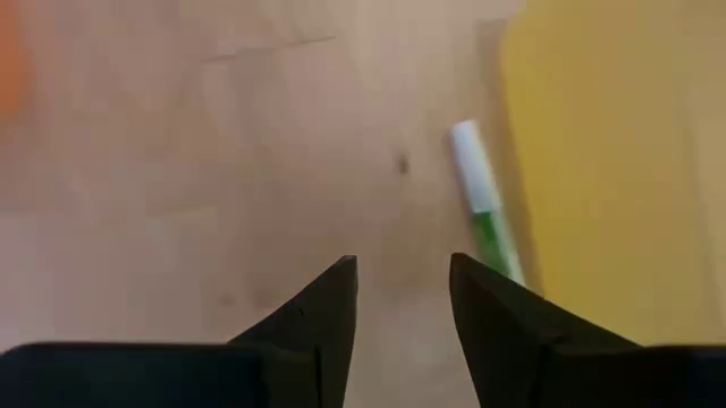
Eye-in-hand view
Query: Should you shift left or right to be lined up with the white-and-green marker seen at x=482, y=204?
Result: right
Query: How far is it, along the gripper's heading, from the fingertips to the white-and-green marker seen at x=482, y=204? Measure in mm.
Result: 24
